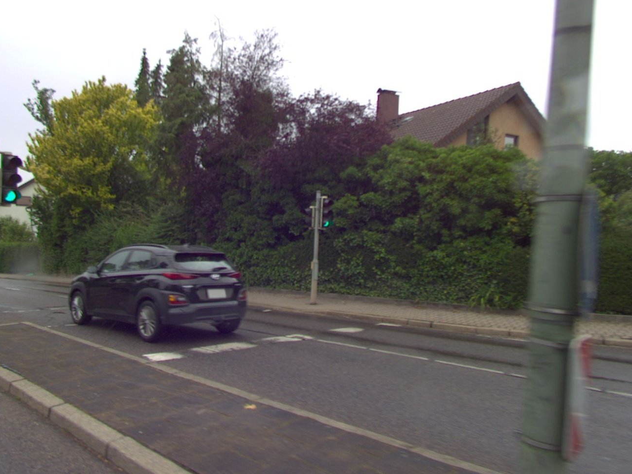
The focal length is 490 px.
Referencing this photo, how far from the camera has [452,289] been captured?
1255 cm

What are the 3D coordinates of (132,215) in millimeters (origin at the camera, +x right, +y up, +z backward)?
(-10299, 1165, -26513)

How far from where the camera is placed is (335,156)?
50.5ft

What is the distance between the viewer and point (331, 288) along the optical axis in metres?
14.8

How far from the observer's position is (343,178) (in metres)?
15.8

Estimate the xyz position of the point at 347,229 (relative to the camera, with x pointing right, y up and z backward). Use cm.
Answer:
(90, 23, -1494)

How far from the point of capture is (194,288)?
22.2ft

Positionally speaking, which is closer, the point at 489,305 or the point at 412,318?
the point at 412,318

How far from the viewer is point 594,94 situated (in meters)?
2.11

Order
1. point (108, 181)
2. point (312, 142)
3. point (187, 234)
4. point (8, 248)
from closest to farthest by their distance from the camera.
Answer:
point (312, 142) < point (187, 234) < point (108, 181) < point (8, 248)

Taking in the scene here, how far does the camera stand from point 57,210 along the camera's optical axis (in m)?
27.8

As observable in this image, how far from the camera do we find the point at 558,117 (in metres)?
2.30

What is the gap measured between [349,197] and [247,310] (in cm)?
817

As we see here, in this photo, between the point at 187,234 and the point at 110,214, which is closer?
the point at 187,234

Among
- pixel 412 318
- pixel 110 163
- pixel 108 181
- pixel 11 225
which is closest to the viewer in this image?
pixel 412 318

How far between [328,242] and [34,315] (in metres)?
8.21

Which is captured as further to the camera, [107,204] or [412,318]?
[107,204]

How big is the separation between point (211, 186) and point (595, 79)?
16656 mm

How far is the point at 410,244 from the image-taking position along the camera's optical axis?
13353 millimetres

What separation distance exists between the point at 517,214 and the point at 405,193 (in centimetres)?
283

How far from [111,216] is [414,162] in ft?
61.1

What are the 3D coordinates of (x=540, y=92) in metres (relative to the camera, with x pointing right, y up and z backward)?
(0.99, 0.62, -2.31)

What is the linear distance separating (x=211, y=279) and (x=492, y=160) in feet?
27.4
